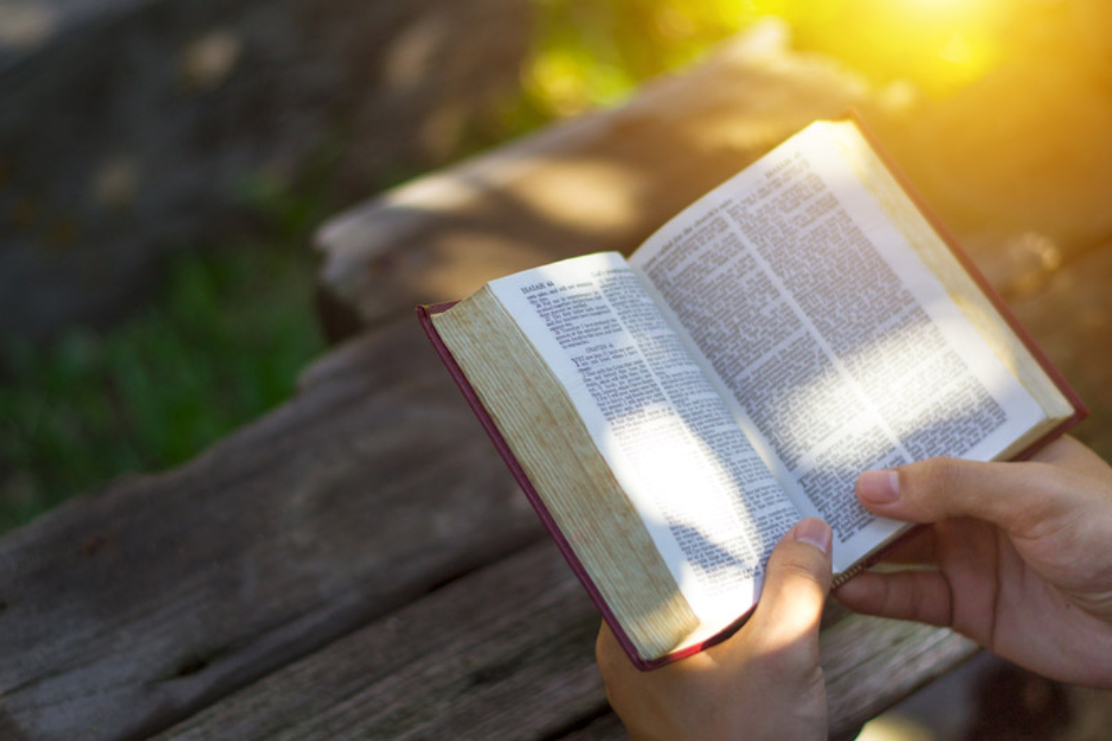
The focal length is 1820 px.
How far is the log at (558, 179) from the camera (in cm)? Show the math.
Opposite edges: (319, 309), (849, 74)
Actual size ≈ 27.6 cm
Apparent size = sqrt((849 - 319)^2 + (309 - 74)^2) = 580 px
Depth = focal length * actual size / apparent size = 1820 * 27.6 / 580 = 86.6 cm
